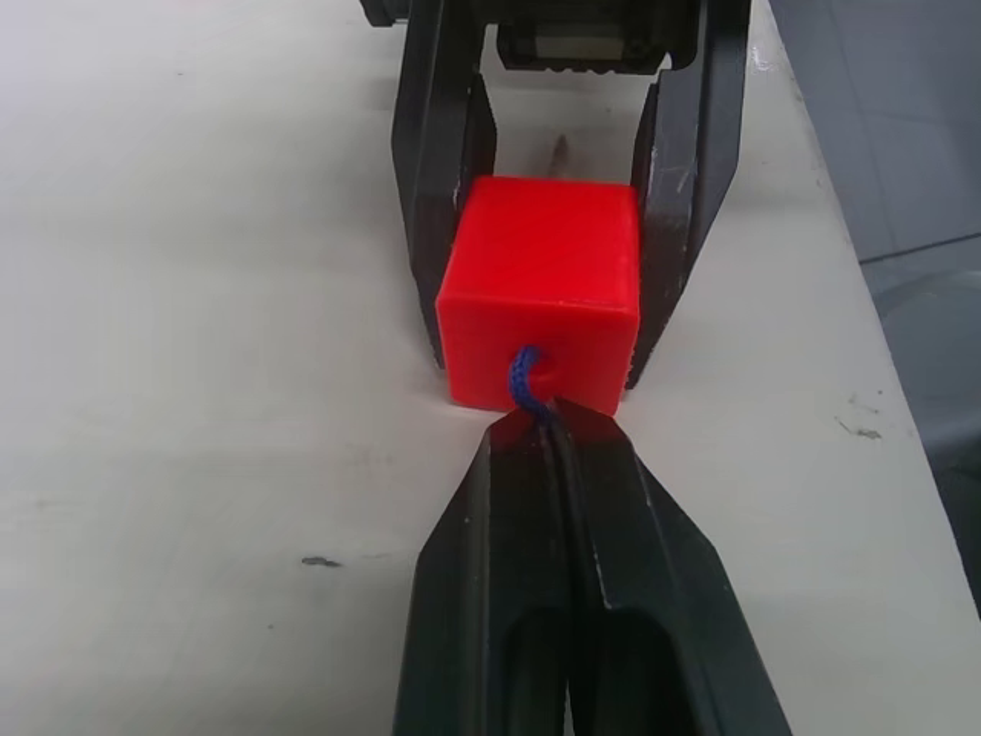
The red block is roughly 1.2 in across.
The distance between the lens and the red block is 3.6 in.
